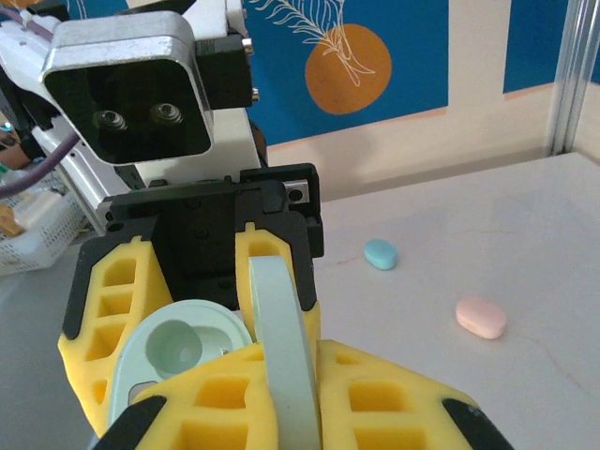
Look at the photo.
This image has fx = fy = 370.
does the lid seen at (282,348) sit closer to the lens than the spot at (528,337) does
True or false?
True.
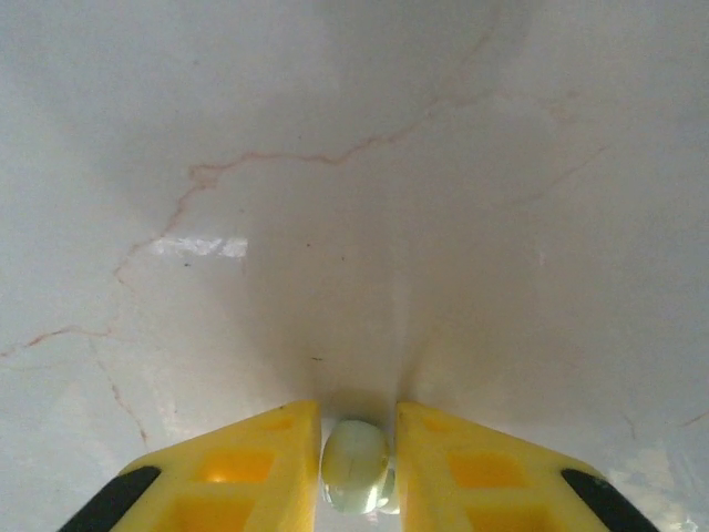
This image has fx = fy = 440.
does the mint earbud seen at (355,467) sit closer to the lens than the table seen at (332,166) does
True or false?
False.
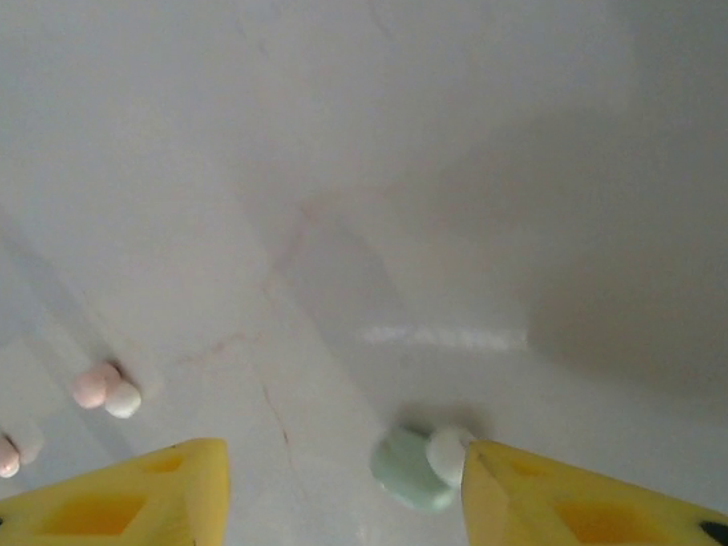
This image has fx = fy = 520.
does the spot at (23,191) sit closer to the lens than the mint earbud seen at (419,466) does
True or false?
False.
